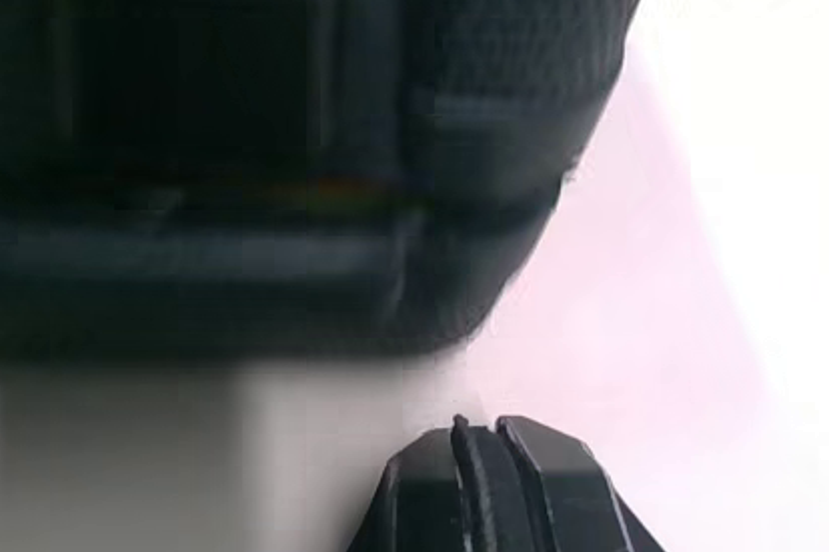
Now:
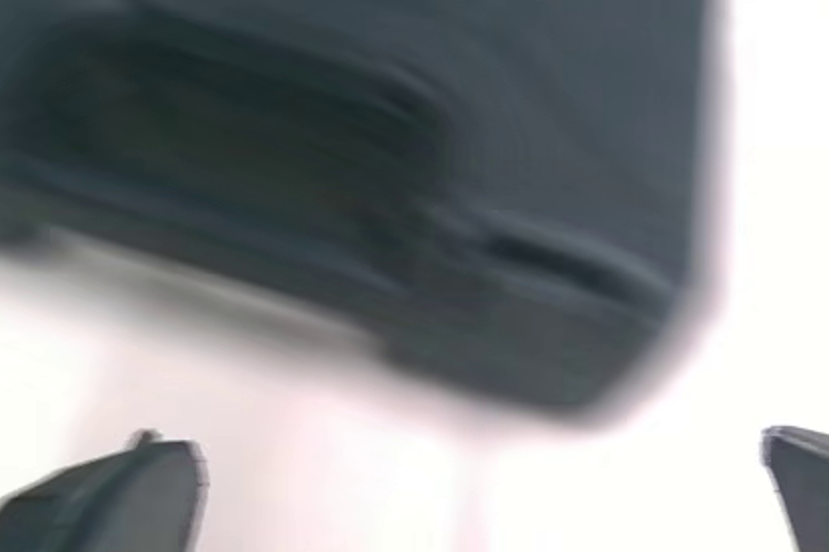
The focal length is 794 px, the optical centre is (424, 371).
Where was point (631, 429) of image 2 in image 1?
[508, 367]
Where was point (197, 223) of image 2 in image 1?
out of view
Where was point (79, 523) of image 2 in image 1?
on the gripper
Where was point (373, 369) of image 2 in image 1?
out of view
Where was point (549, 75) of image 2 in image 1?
out of view
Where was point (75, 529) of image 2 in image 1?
on the gripper
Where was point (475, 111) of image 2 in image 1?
out of view
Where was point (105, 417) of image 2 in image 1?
out of view
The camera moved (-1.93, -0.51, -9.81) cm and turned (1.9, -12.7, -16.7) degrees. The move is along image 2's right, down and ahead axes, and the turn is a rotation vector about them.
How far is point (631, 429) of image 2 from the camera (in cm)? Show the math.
Same point in image 1: (508, 367)
Lens distortion: small
Corrected for the turn = (508, 367) rotated by (-1.9, 12.7, 16.7) degrees = (684, 445)
Parallax in x = 684 - 631 = 53 px
Pixels from centre = 684 - 424 = 260 px
Depth = (focal length * move right - pixels from centre * move ahead) / parallax = (794 * (-1.93) - 260 * (-9.81)) / 53 = (-1532.42 - (-2550.6)) / 53 = 1018.18 / 53 = 19.2 cm
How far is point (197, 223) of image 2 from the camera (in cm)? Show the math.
Same point in image 1: out of view, so can't triangulate
Depth by eye ~ 17.1 cm
